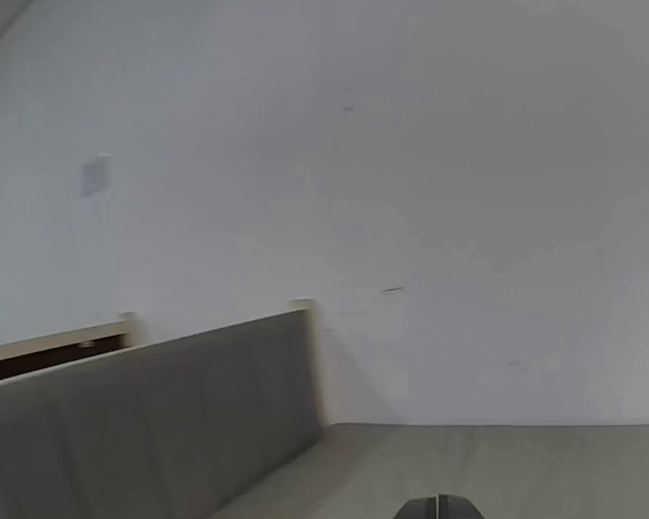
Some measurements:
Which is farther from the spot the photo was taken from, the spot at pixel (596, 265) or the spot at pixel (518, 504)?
spot at pixel (596, 265)
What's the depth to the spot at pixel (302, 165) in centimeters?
131.3
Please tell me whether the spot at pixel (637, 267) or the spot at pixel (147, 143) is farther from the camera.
spot at pixel (147, 143)
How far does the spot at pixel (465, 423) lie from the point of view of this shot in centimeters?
107.7
